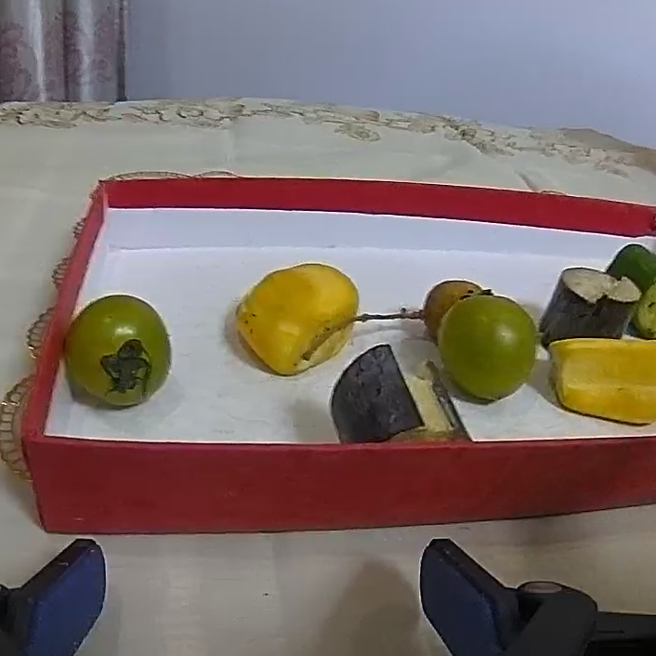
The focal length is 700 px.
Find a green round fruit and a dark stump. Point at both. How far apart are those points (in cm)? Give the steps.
Green round fruit: pixel (487, 347), depth ~ 23.2 cm
Dark stump: pixel (584, 306), depth ~ 25.1 cm
Gap across the image ~ 5.1 cm
Depth gap = 25.1 - 23.2 = 1.9 cm
Distance = sqrt(gap across the image**2 + depth gap**2) = sqrt(5.1**2 + 1.9**2) = 5.4 cm
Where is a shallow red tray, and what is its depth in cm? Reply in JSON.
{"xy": [449, 484], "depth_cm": 17.5}
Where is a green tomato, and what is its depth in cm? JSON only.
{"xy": [116, 351], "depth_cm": 20.3}
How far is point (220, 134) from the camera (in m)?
0.50
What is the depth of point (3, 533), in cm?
17.6
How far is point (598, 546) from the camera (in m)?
0.18
